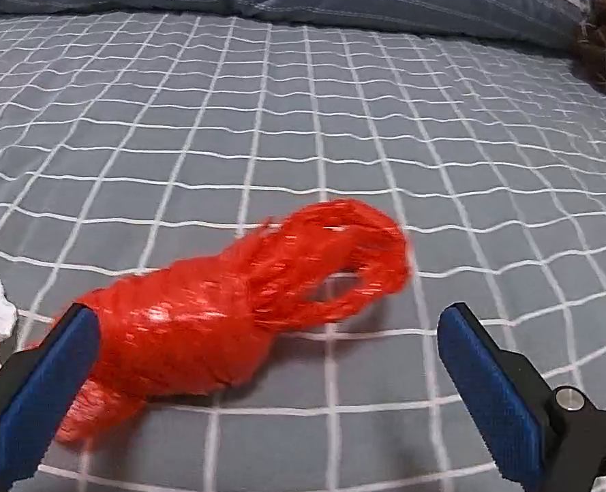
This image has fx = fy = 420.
From the viewpoint of this photo, the spot at 352,233 is 16.9 centimetres away.
The depth of the spot at 252,180 is 27.8 centimetres.
Looking through the camera, the spot at 285,259 is about 15.5 centimetres away.
From where the picture was taken, the spot at 408,221 is about 26.5 centimetres away.
Measured from the camera, the spot at 542,310 sits behind the spot at 430,480 by 6.5 centimetres.
The depth at the spot at 80,267 is 20.6 centimetres.
